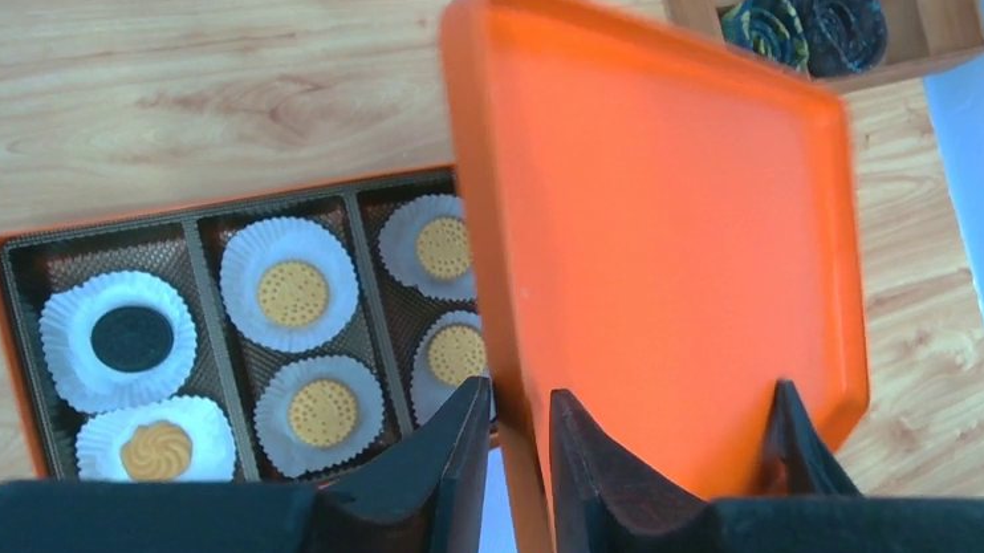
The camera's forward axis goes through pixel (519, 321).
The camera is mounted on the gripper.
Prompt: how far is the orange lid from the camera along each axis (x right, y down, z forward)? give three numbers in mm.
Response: 52, -58, 218

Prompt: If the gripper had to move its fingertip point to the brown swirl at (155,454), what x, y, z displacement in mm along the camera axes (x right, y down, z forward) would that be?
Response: -244, 71, 232

